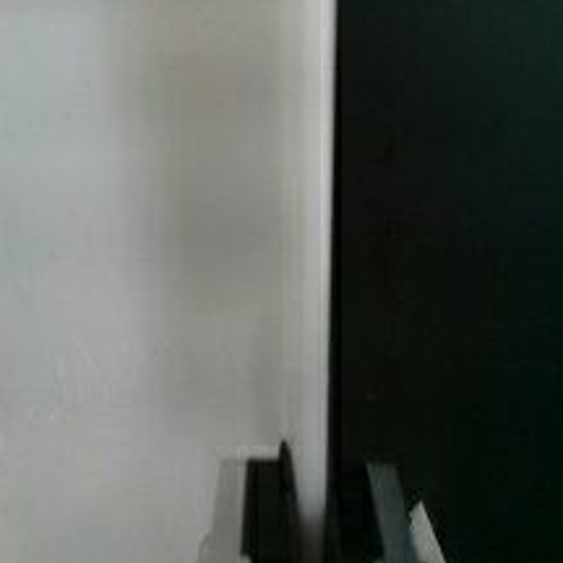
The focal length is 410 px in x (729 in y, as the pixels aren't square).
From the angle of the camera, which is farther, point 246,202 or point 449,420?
point 449,420

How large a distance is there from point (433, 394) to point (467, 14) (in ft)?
0.350

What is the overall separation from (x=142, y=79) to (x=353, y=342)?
0.395 feet

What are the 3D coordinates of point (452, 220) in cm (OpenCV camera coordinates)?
(8.2, -1.7, 19.7)

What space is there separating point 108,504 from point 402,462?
0.148 meters

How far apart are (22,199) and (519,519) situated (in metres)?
0.271

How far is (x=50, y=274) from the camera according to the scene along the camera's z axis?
0.470 feet

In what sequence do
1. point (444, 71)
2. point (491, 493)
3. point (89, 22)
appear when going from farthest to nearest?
point (491, 493)
point (444, 71)
point (89, 22)

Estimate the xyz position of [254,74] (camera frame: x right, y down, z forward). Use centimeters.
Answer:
(-0.9, -3.9, 13.6)

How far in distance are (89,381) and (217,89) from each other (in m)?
0.076

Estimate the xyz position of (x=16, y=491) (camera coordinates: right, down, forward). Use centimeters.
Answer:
(-10.0, 4.5, 15.7)

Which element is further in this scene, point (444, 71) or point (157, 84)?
point (444, 71)

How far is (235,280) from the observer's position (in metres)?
0.148

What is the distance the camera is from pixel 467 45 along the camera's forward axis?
18.0 cm

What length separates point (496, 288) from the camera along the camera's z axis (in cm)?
20.8

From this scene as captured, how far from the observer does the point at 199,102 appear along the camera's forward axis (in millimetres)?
136

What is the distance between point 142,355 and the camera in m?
0.150

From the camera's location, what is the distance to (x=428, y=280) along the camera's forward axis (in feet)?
0.665

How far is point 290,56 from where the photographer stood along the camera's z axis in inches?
5.36

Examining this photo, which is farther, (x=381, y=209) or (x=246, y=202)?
(x=381, y=209)

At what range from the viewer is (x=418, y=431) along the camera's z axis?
0.222 meters

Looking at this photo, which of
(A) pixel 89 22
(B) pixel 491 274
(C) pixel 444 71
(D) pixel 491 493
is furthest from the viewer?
(D) pixel 491 493

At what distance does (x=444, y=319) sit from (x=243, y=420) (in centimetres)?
11.1
